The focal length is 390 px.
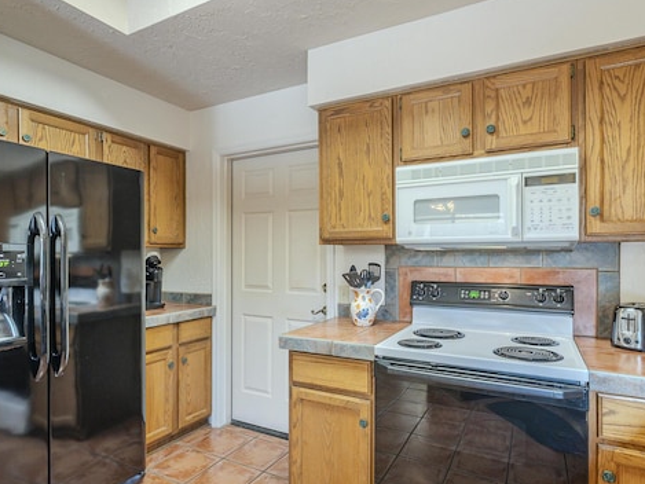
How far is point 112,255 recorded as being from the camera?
76.6 inches

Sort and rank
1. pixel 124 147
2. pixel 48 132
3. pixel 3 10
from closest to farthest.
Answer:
pixel 3 10
pixel 48 132
pixel 124 147

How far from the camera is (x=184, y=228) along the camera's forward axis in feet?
9.96

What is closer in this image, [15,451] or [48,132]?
[15,451]

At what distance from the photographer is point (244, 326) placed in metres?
2.88

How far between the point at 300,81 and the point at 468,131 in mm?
1228

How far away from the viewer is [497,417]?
133 centimetres

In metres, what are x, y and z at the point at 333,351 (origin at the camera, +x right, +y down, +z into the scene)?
(0.05, 0.48, 1.67)

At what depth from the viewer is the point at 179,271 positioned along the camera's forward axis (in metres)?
3.07

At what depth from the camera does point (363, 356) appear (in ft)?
5.27

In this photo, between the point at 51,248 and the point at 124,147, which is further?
the point at 124,147

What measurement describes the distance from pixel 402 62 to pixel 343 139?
46 cm

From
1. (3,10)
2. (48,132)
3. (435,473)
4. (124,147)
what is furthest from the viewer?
(124,147)

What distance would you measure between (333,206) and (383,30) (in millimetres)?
898

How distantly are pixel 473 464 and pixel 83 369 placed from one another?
68.6 inches

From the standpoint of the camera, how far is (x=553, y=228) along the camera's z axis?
60.9 inches

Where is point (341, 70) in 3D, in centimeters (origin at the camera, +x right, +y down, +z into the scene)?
(10, -89, 203)

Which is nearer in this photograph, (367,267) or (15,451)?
(15,451)

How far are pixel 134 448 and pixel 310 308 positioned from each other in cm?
126

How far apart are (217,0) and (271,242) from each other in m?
1.51

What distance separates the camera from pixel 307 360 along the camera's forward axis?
1754mm

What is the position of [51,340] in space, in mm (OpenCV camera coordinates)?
(-1155, 422, 1671)

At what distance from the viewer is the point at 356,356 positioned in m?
1.62
